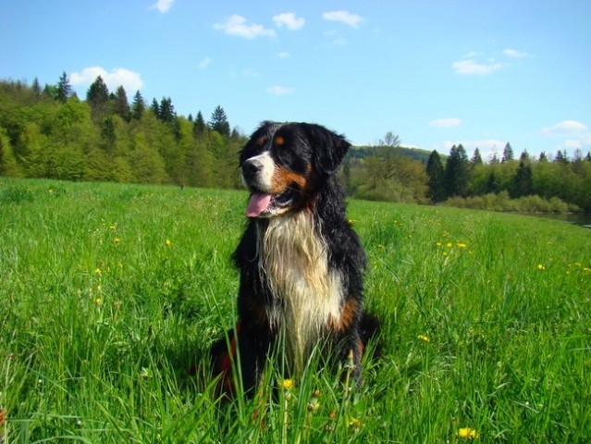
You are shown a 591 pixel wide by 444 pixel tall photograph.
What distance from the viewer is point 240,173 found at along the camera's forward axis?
111 inches

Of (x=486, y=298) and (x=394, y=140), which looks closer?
(x=486, y=298)

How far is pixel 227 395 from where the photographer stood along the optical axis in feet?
7.66

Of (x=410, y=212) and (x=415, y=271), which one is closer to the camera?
(x=415, y=271)

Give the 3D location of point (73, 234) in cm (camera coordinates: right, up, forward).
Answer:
(-255, -14, 471)

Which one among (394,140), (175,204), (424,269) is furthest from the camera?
(394,140)

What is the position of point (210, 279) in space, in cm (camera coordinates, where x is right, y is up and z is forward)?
(-72, -49, 348)

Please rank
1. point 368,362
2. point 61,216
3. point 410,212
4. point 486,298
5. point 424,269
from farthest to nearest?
point 410,212
point 61,216
point 424,269
point 486,298
point 368,362

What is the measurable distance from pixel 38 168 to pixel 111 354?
6635 cm

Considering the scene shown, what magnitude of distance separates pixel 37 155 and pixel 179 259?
6548 cm

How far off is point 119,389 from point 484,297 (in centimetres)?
241

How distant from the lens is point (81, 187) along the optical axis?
17.0m

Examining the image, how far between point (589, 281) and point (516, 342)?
2.15m

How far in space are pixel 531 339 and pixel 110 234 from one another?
14.4 ft

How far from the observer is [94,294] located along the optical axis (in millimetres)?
2656

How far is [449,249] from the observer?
16.7 ft

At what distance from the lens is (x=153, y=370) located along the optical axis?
1670 millimetres

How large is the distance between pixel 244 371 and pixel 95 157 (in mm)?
63329

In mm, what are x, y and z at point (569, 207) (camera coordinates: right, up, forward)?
(51185, 2680, 76688)

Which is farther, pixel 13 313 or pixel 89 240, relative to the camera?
pixel 89 240

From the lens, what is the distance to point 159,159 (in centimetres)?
6662

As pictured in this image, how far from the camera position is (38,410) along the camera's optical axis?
1592mm

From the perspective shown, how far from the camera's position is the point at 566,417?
5.27 ft
